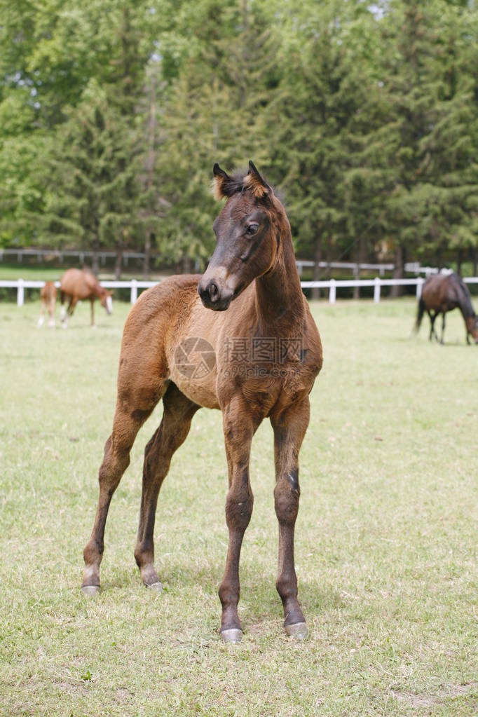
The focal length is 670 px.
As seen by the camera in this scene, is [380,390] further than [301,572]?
Yes

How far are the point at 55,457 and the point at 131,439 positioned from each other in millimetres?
3108

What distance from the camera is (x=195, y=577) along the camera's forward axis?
4.76m

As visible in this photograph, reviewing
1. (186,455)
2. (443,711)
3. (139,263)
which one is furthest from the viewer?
(139,263)

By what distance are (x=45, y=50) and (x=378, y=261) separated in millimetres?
24403

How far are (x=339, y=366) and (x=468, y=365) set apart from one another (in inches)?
113

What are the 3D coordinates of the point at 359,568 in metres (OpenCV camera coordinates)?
(0.87, 1.53, 4.88)

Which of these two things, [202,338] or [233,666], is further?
[202,338]

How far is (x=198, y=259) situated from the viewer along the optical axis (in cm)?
3253

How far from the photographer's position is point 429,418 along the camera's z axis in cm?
974

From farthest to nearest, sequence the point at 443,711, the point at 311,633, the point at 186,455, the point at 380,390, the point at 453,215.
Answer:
the point at 453,215 → the point at 380,390 → the point at 186,455 → the point at 311,633 → the point at 443,711

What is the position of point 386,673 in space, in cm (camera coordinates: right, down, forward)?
(76, 162, 346)

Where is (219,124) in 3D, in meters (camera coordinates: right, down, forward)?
(-0.95, -11.12, 31.89)

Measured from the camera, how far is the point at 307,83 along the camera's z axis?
1345 inches

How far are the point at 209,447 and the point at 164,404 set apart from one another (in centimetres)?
335

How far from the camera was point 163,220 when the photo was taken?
113ft

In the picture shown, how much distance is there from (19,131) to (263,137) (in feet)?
50.7

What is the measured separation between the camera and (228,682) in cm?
335

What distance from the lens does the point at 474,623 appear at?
13.2 feet

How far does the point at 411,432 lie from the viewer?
8.93 m

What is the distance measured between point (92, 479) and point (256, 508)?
5.89ft

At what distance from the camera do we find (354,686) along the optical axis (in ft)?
10.9

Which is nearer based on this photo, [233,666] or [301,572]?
[233,666]
